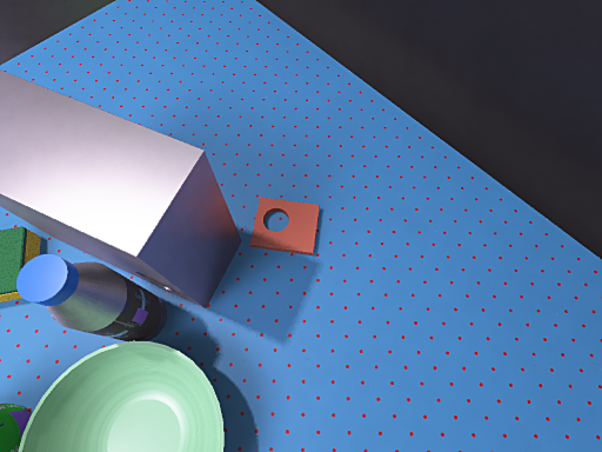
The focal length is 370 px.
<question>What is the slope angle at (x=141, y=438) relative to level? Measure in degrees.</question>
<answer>0</answer>
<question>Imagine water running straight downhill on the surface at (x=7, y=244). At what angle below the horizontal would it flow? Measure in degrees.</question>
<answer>0</answer>
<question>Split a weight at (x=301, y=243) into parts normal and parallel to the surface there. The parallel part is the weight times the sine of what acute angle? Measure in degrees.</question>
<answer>0</answer>
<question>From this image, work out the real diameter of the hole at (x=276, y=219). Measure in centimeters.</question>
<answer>3</answer>
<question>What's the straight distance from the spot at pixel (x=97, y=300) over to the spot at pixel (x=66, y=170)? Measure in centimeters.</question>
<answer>9</answer>
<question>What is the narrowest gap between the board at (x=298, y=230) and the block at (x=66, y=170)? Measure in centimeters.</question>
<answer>1</answer>
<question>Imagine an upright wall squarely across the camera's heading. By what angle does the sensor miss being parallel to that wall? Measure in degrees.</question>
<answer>67</answer>
